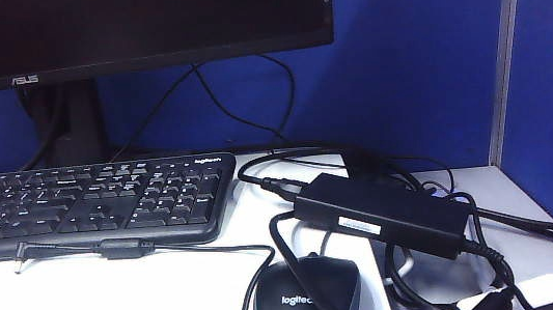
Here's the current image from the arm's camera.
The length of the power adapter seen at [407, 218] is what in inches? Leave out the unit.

5.0

